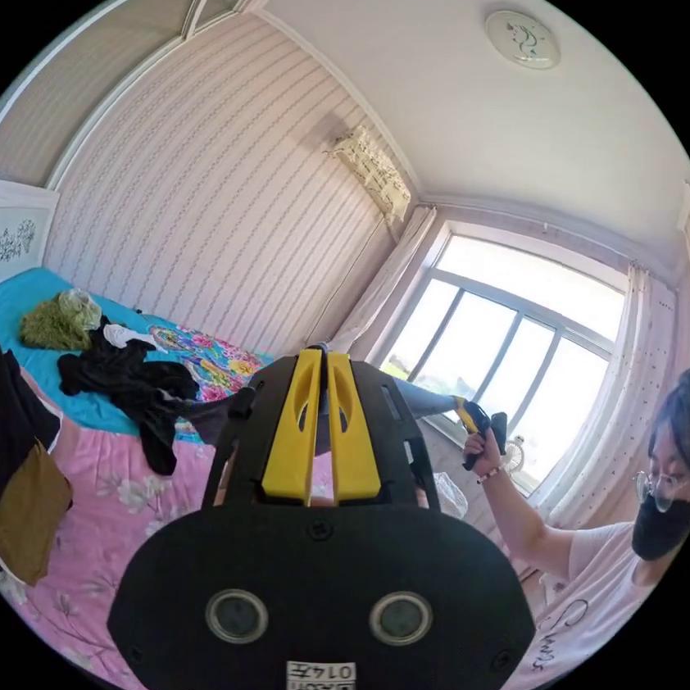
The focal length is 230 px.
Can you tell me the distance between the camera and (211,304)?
1740 millimetres

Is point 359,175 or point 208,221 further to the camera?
point 359,175

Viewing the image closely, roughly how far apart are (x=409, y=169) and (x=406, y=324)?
1980 mm

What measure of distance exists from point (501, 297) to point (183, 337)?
2981 millimetres

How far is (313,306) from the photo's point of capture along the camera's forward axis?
2.44 m

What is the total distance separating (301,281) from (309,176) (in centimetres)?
102.9

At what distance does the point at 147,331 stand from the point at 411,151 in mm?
3112

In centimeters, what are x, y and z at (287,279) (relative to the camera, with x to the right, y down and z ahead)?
(-55.1, -62.9, 212.1)

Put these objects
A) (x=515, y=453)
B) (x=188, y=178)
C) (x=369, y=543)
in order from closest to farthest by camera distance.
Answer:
(x=369, y=543), (x=188, y=178), (x=515, y=453)

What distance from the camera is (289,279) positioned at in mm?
2140

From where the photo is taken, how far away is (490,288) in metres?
2.22

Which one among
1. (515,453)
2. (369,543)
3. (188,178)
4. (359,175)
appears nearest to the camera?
(369,543)

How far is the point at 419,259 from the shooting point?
2616 millimetres

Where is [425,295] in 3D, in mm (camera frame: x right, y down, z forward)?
(991, -604, 2697)

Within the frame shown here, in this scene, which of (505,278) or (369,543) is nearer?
(369,543)

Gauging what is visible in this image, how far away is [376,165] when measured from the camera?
6.076ft

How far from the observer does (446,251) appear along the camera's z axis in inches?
107.46

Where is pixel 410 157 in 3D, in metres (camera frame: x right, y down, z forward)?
(0.824, -2.229, 2.165)

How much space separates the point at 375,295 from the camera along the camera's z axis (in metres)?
2.57

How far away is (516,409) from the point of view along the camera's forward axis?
1708 millimetres

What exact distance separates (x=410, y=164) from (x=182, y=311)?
3.00m

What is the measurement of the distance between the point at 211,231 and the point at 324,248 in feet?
3.67

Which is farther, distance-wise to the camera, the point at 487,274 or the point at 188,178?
the point at 487,274
